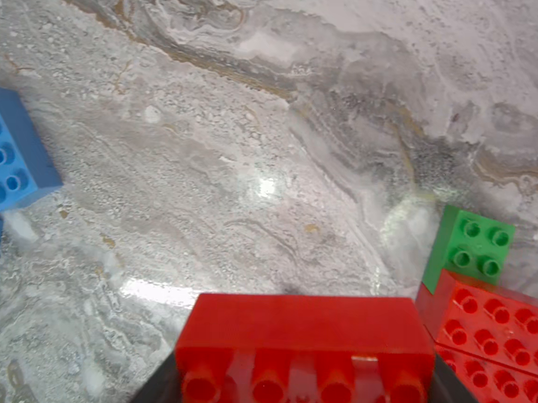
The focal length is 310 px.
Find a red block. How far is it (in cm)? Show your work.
Location: (297, 367)
Edges: (180, 373), (430, 380)
Span in the image = sqrt((430 - 180)**2 + (380 - 373)**2) = 250 px
Physical span ~ 6.0 cm
Distance from the camera = focal length * physical span / span in the image = 310 * 6.0 / 250 = 7.4 cm
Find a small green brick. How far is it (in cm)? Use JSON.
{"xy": [471, 245], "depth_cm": 17.3}
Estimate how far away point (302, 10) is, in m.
0.186
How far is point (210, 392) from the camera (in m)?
0.075
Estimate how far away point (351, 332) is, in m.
0.080
